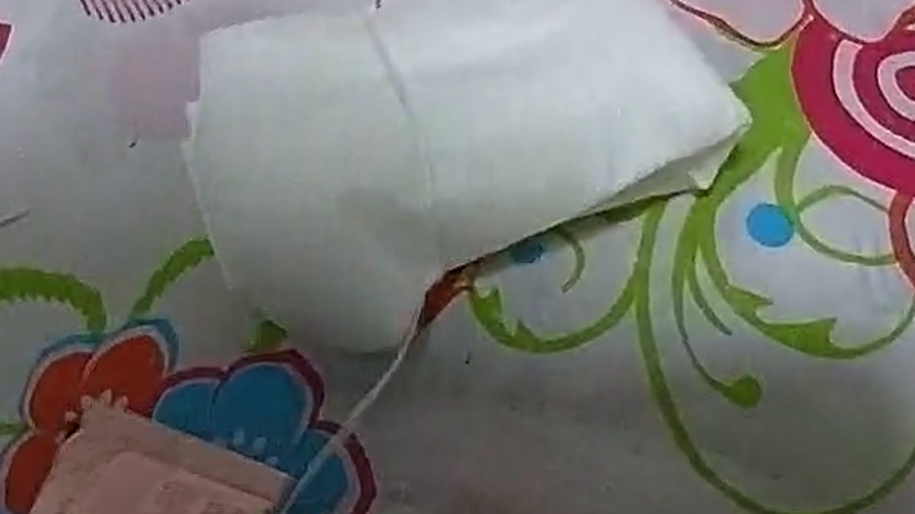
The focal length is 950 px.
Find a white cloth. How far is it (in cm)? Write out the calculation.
Pixel: (527, 89)
Opposite edges: (205, 220), (706, 63)
Span in the image = √((706 - 205)² + (220 - 63)²) = 525 px
Actual span ≈ 8.4 cm
Distance = focal length · actual span / span in the image = 950 · 8.4 / 525 = 15.2 cm
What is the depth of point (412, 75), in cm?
15.0
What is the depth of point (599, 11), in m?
0.157
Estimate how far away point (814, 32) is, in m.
0.176
